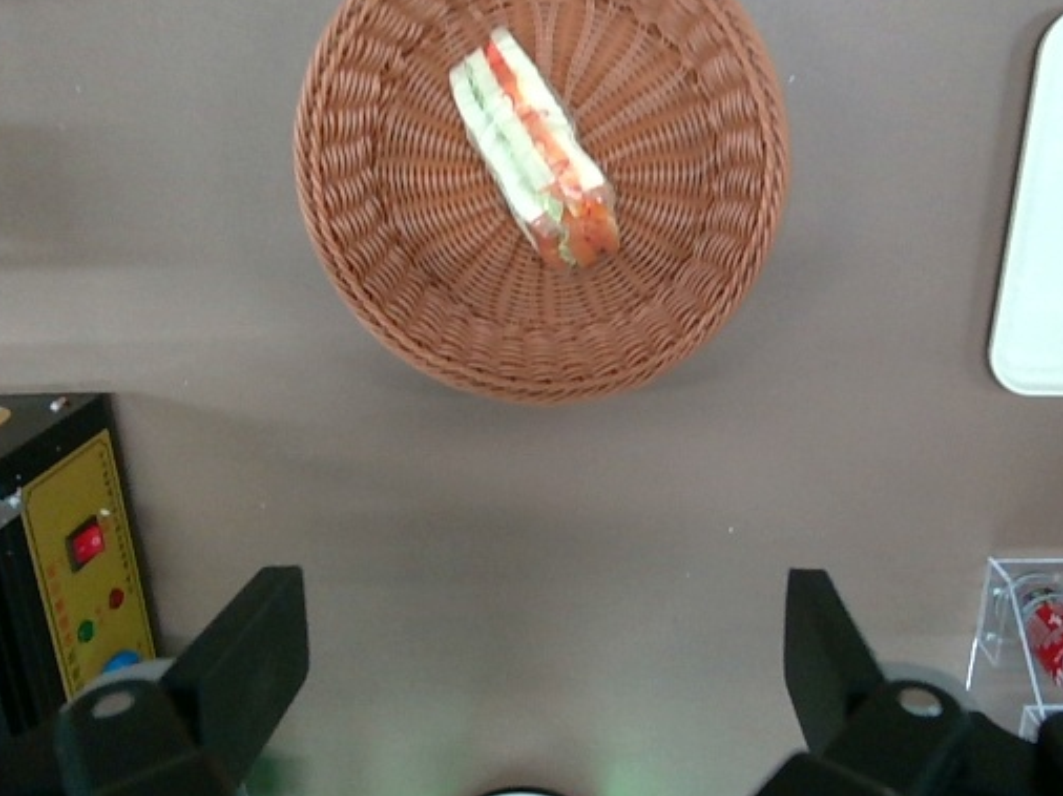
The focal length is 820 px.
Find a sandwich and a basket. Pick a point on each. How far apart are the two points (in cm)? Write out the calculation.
Sandwich: at (530, 143), depth ≈ 43.8 cm
Basket: at (389, 288), depth ≈ 52.1 cm
Gap across the image ≈ 12.4 cm
Depth gap = 52.1 − 43.8 = 8.3 cm
Straight-line distance = √(gap across the image² + depth gap²) = √(12.4² + 8.3²) = 14.9 cm
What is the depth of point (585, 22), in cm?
50.5
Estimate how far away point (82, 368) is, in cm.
56.8
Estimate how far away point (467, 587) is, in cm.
62.4
